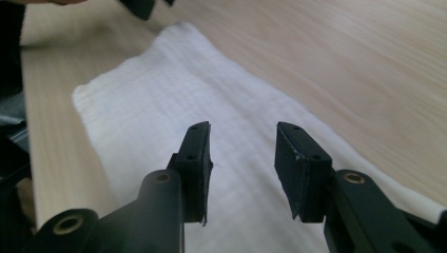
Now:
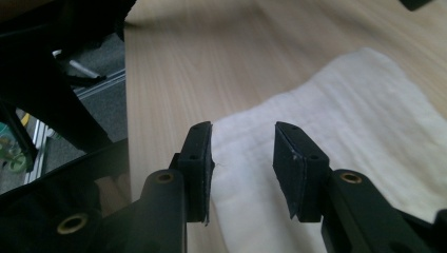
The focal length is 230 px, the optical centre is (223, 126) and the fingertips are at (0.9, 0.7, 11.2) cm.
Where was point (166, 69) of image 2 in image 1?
[59, 71]
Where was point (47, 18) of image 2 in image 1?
out of view
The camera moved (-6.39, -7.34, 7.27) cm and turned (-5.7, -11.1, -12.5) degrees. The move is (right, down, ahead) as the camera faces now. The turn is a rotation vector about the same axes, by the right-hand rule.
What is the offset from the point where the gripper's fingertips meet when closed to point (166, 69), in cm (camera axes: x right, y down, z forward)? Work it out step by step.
In image 1: (59, 71)
Lens distortion: small
Corrected for the turn = (59, 71) rotated by (5.7, 11.1, 12.5) degrees = (131, 26)
Disparity in y = 26 − 69 = -43 px
Pixels from centre = 26 − 126 = -100 px
Depth = (focal length × move down − pixels from centre × move ahead) ÷ disparity = (230 × (-7.34) − (-100) × 7.27) ÷ (-43) = (-1688.2 − (-727)) ÷ (-43) = -961.2 ÷ (-43) = 22.4 cm
Right of the camera = (x − centre x) × depth ÷ focal length = (166 − 223) × 22.4 ÷ 230 = -5.6 cm
Down from the camera = (y − centre y) × depth ÷ focal length = (69 − 126) × 22.4 ÷ 230 = -5.6 cm
From the fingertips = (right, down, depth) − fingertips = (-5.6, -5.6, 22.4) − (0.9, 0.7, 11.2) = (-6.5, -6.3, 11.2) cm
Between the fingers? no
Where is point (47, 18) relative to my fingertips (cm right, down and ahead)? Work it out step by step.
In image 1: out of view, so can't triangulate
Depth by eye ≈ 22.9 cm
Right of the camera ≈ -17.6 cm
Down from the camera ≈ -10.9 cm
From the fingertips = (right, down, depth) − fingertips = (-17.6, -10.9, 22.9) − (0.9, 0.7, 11.2) = (-18.5, -11.6, 11.7) cm
Between the fingers? no
